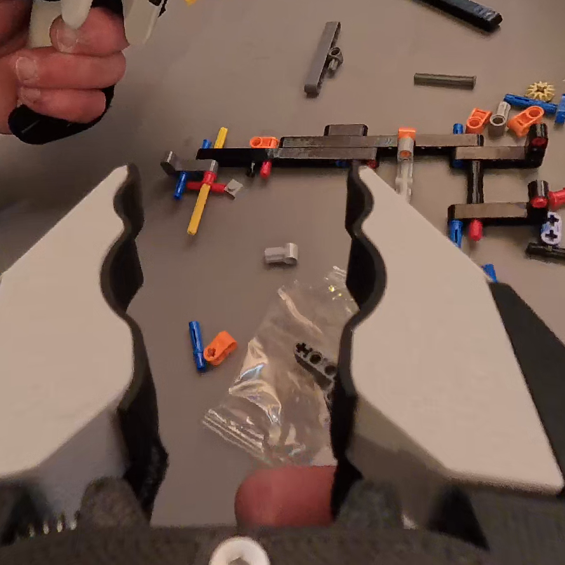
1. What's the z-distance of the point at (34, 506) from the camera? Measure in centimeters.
I'd say 6.4 centimeters.
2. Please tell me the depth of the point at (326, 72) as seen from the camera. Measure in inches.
It's roughly 11.6 inches from the lens.
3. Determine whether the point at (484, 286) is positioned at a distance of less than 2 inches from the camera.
No
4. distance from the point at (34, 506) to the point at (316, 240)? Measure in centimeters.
Around 20.4 centimeters.
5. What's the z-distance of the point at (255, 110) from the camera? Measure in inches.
I'd say 11.8 inches.
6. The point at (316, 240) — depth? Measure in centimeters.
It's roughly 25.6 centimeters from the lens.
